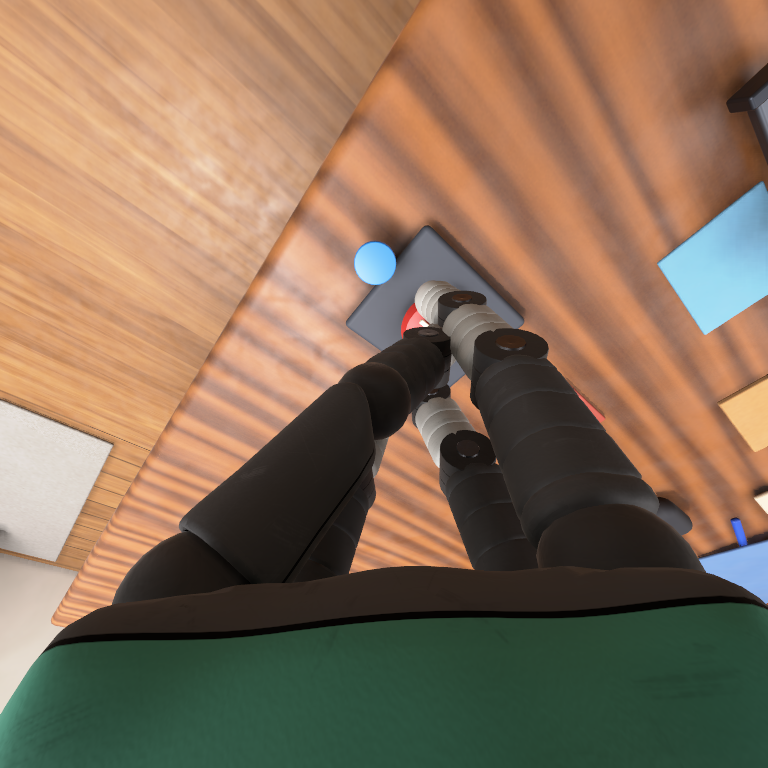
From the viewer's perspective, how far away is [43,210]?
885mm

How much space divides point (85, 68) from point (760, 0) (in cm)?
115.5

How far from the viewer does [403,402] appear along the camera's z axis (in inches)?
2.92

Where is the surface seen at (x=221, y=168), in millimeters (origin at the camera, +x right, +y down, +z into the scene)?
(-427, -566, 840)

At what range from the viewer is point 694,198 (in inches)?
9.91

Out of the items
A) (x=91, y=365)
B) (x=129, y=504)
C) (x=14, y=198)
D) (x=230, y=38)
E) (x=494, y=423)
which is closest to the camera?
(x=494, y=423)

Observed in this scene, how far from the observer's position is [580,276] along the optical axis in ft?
0.937

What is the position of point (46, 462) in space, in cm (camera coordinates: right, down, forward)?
(-152.6, 35.5, 144.5)

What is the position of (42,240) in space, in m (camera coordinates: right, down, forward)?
(-0.992, -0.417, 0.928)

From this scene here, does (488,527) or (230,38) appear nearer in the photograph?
(488,527)

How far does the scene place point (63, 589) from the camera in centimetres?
197.6

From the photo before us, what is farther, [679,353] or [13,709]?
[679,353]

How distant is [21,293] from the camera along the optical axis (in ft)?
3.333

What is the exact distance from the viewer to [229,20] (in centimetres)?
68.8

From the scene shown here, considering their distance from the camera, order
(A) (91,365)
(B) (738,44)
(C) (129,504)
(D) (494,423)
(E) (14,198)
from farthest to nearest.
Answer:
(A) (91,365)
(E) (14,198)
(C) (129,504)
(B) (738,44)
(D) (494,423)

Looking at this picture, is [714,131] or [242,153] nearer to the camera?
[714,131]

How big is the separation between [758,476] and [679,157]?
19.55 inches

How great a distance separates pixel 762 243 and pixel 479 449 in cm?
36.4

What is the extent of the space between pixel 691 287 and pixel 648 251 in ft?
0.201

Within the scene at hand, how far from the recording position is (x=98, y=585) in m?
0.605

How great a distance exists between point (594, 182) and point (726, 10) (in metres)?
0.100

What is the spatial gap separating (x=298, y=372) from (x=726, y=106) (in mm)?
389

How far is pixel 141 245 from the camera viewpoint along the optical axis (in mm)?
943
